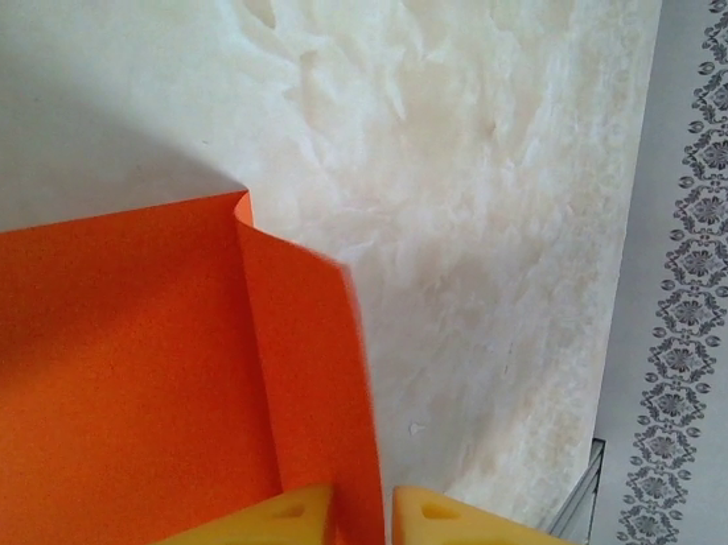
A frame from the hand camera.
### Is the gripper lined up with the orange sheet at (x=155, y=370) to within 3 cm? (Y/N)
N.

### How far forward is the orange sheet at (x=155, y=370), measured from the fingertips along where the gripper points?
43 mm.

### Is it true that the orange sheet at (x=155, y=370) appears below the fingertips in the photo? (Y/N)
N.

